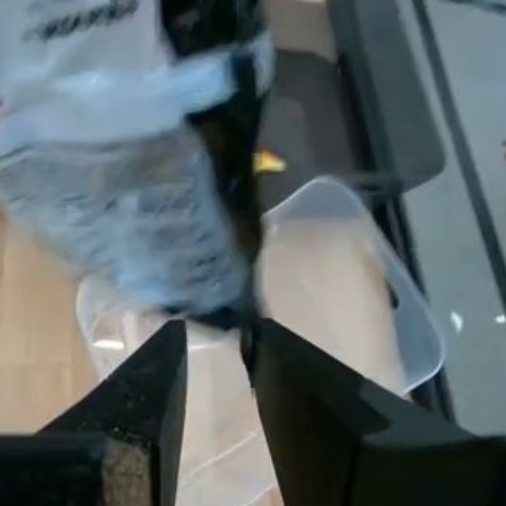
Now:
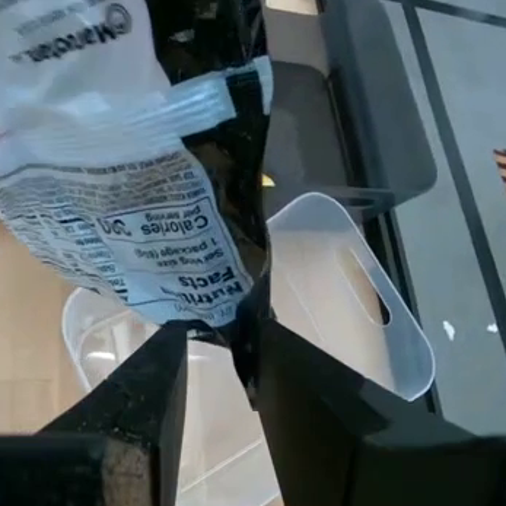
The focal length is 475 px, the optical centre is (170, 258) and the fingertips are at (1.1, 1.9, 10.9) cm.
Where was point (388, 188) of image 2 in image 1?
[396, 175]
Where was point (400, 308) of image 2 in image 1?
[410, 292]
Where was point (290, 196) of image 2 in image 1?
[299, 182]
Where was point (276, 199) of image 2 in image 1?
[285, 185]
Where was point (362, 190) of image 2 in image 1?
[370, 177]
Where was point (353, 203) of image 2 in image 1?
[362, 189]
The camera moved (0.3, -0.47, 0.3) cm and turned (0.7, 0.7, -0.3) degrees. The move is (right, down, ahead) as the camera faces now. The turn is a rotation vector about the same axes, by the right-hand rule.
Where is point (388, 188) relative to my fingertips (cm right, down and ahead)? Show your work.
Match in image 1: (396, 175)
Lens distortion: small
With the camera's turn undone = (396, 175) rotated by (-0.7, -0.7, 0.3) degrees = (389, 183)
Shift in y = 183 - 188 = -5 px, too small to triangulate
Depth ≈ 32.0 cm
Right of the camera = (x - centre x) × depth / focal length = (388 - 170) × 32.0 / 475 = 14.7 cm
Down from the camera = (y - centre y) × depth / focal length = (188 - 258) × 32.0 / 475 = -4.7 cm
Offset = (right, down, depth) - fingertips = (14.7, -4.7, 32.0) - (1.1, 1.9, 10.9) = (13.6, -6.6, 21.1) cm
Between the fingers? no
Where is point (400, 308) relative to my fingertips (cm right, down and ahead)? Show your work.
Match in image 1: (410, 292)
Lens distortion: small
With the camera's turn undone = (410, 292) rotated by (-0.7, -0.7, 0.3) degrees = (403, 299)
Shift in y = 299 - 308 = -9 px, too small to triangulate
Depth ≈ 32.0 cm
Right of the camera = (x - centre x) × depth / focal length = (400 - 170) × 32.0 / 475 = 15.5 cm
Down from the camera = (y - centre y) × depth / focal length = (308 - 258) × 32.0 / 475 = 3.4 cm
Offset = (right, down, depth) - fingertips = (15.5, 3.4, 32.0) - (1.1, 1.9, 10.9) = (14.4, 1.5, 21.1) cm
Between the fingers? no
